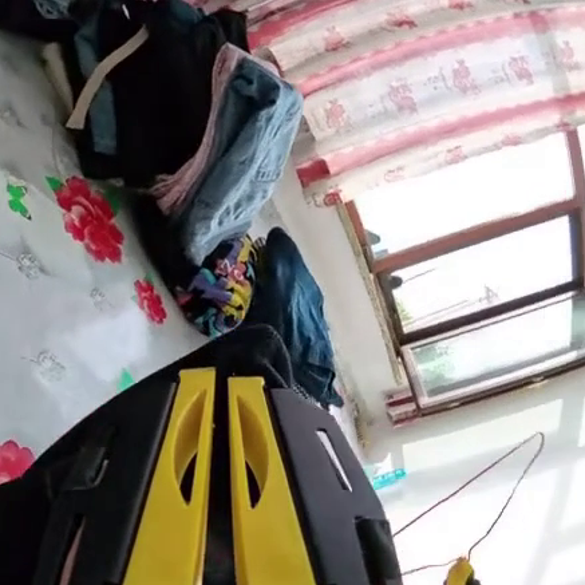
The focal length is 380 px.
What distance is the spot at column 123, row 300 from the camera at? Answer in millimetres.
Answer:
It's roughly 524 millimeters from the lens.
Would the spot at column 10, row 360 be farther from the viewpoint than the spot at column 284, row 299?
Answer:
No
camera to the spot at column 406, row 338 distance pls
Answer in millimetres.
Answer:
Roughly 2627 millimeters.
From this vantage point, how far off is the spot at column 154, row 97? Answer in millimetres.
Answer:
It's 525 millimeters away.
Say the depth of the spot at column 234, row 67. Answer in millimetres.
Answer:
About 486 millimeters.
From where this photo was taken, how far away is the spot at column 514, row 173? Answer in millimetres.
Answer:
The spot at column 514, row 173 sits about 2143 millimeters away.
